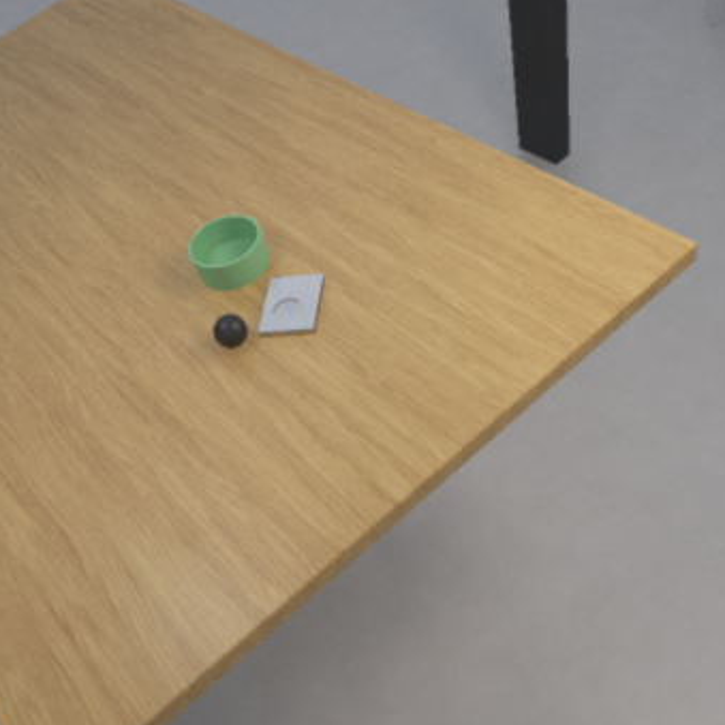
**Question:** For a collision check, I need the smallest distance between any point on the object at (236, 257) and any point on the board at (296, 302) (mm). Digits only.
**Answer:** 27

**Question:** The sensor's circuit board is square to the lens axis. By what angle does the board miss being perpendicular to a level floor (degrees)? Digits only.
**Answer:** 48

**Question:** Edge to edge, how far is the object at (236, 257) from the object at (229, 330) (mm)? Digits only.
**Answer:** 73

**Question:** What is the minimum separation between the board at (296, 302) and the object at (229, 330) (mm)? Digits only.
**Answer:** 12

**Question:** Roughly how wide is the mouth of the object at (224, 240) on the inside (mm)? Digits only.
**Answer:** 92

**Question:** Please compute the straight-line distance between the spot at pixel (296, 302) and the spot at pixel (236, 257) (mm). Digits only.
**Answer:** 138

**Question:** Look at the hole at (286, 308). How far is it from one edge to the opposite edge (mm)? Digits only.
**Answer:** 36

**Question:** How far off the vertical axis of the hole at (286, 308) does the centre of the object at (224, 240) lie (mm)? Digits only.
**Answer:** 138

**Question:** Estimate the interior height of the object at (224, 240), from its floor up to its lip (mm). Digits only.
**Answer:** 39

